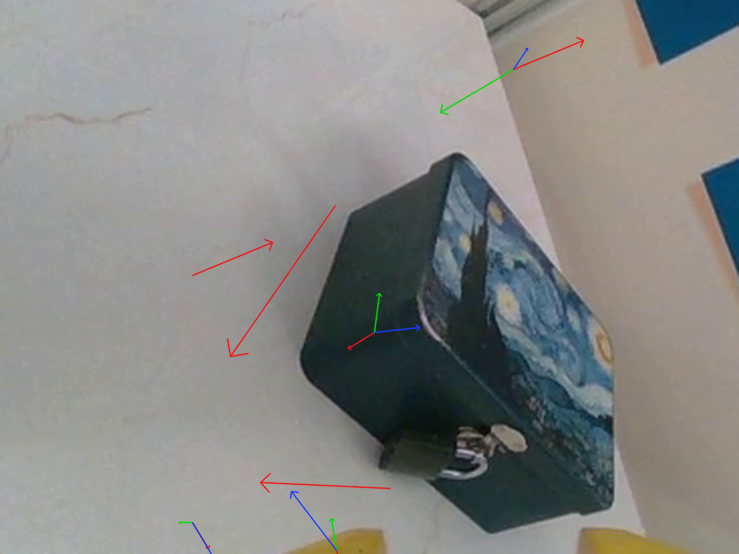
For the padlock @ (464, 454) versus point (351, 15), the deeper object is point (351, 15).
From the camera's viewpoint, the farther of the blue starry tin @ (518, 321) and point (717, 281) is point (717, 281).
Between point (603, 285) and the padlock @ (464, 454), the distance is 389 mm.
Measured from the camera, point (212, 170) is 381 mm away.
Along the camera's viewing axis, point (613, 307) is 711 mm out.
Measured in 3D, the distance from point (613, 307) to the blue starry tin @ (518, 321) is 343 mm.
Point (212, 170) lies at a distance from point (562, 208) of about 451 mm.
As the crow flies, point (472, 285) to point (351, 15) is 252 mm.
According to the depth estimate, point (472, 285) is 378 mm from the camera.
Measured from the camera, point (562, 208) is 750 mm away.
